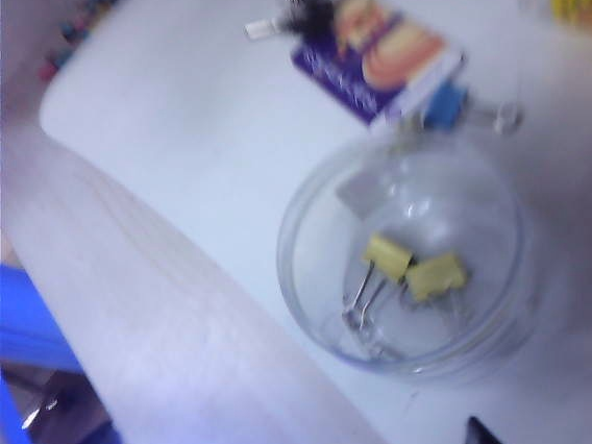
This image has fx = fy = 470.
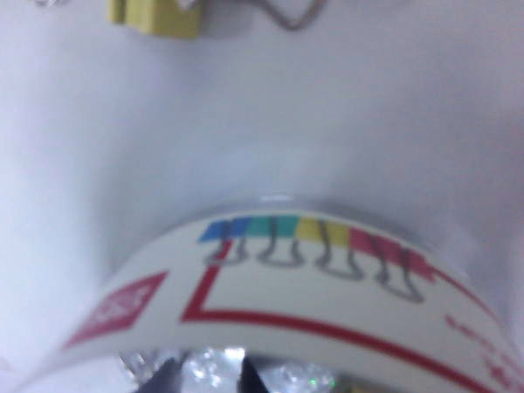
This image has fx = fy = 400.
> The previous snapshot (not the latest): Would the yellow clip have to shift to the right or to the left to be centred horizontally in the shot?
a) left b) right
a
